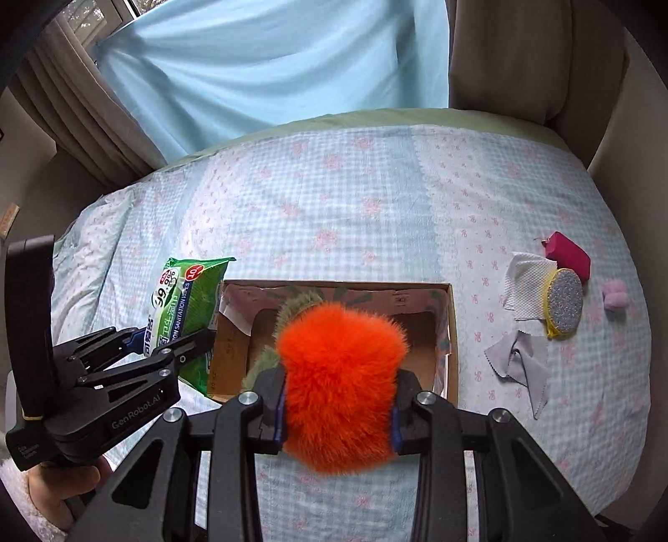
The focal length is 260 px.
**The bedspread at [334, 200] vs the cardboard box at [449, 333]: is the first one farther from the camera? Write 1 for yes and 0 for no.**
1

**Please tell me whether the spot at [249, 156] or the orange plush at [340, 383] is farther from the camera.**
The spot at [249, 156]

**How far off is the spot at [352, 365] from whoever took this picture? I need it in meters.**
0.088 m

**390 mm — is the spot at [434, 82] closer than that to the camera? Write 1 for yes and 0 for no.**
0

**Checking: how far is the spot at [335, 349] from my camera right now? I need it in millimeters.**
91 mm

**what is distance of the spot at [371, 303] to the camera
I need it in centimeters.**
34.5 cm

